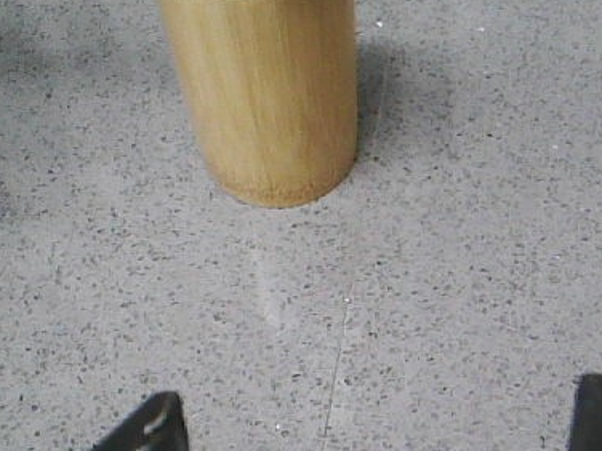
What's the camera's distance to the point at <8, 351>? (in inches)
Approximately 13.9 inches
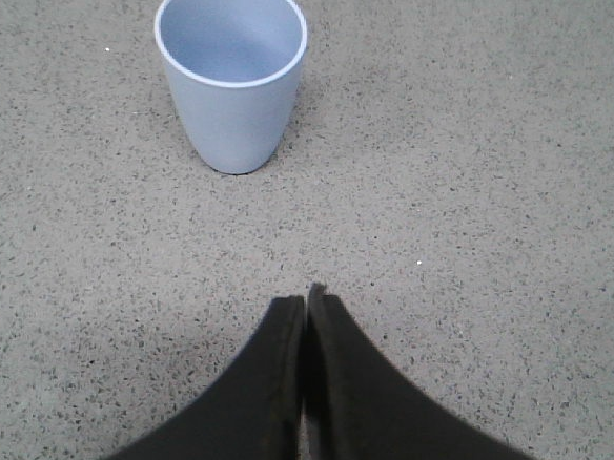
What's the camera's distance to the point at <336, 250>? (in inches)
Approximately 13.0 inches
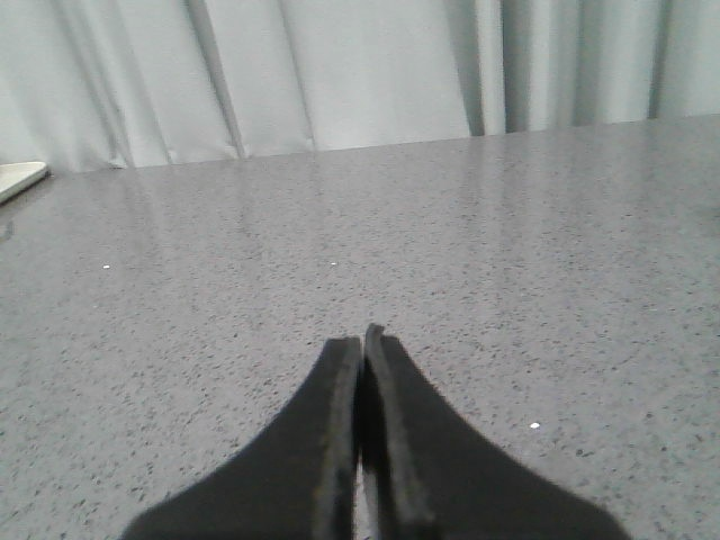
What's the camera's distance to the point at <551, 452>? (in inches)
Approximately 9.1 inches
